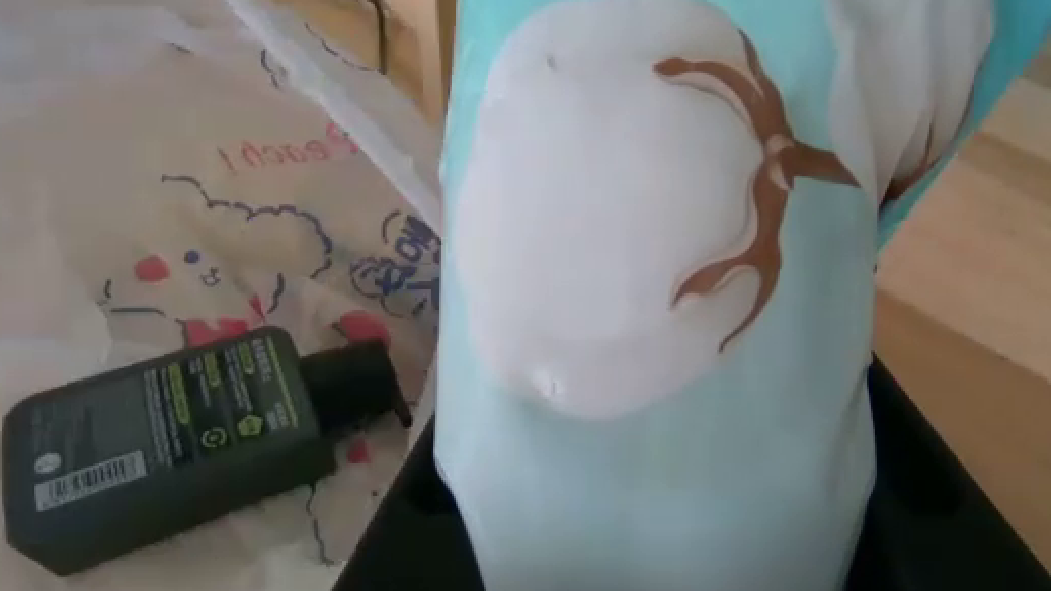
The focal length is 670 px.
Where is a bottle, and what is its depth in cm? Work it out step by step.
Pixel: (173, 454)
Endpoints: (168, 353), (220, 517)
Apparent size = sqrt((220 - 168)^2 + (517 - 353)^2) = 172 px
Real size ≈ 6.7 cm
Distance = focal length * real size / apparent size = 670 * 6.7 / 172 = 26.1 cm
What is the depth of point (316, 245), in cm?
34.6
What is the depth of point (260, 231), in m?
0.343
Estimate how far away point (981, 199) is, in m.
0.321
